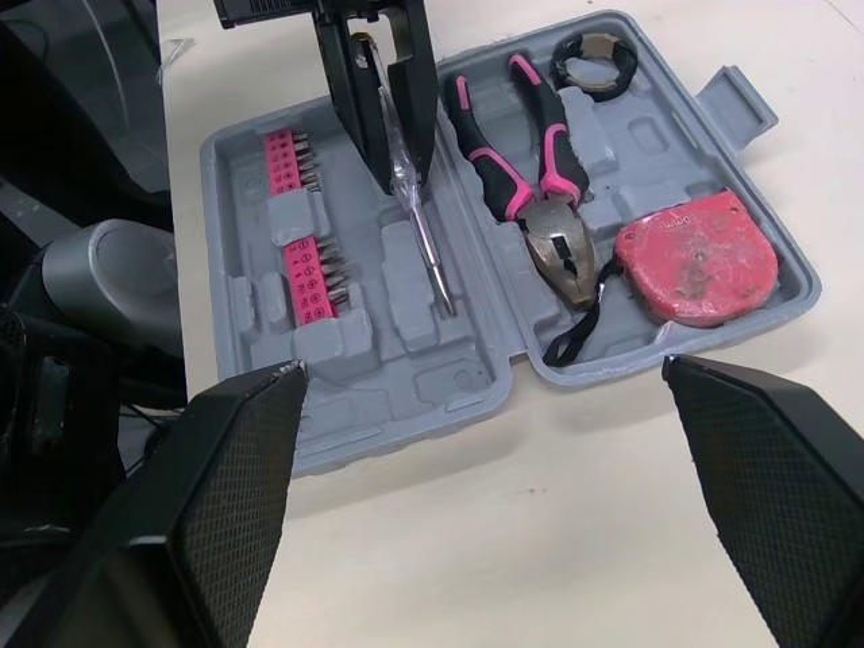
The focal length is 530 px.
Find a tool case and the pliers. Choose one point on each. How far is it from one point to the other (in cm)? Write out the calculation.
Tool case: at (402, 374), depth: about 22.7 cm
Pliers: at (554, 228), depth: about 23.9 cm
Offset across the image: about 9.3 cm
Depth offset = 23.9 - 22.7 = 1.2 cm
Distance = sqrt(offset across the image^2 + depth offset^2) = sqrt(9.3^2 + 1.2^2) = 9.4 cm
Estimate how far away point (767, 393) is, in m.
0.071
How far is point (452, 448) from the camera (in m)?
0.217
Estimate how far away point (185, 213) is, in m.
0.295
